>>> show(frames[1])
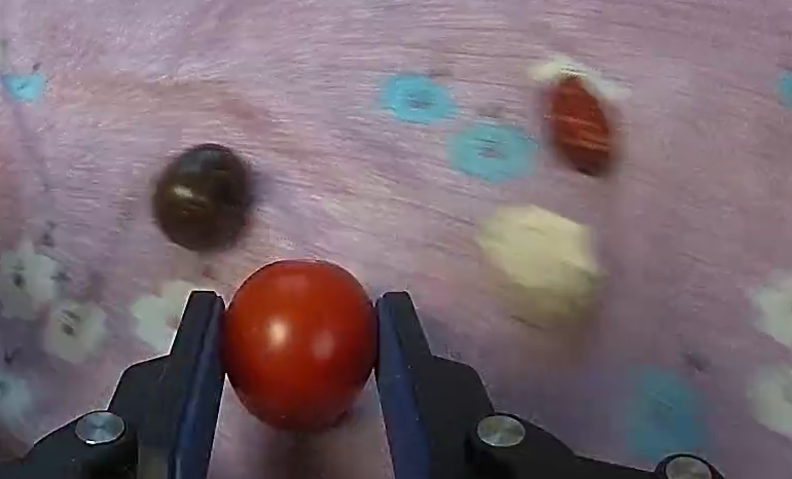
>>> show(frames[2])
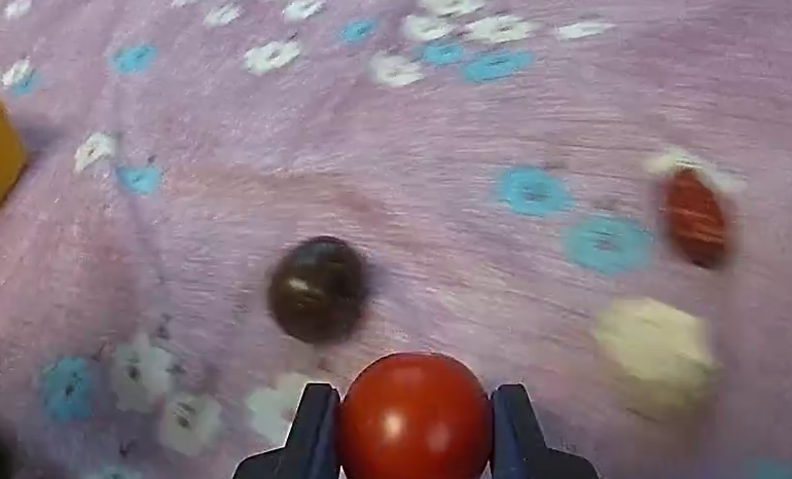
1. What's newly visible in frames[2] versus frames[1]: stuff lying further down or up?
Up
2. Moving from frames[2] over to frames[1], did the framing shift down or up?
Down
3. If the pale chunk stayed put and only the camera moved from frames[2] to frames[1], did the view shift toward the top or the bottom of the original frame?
The bottom
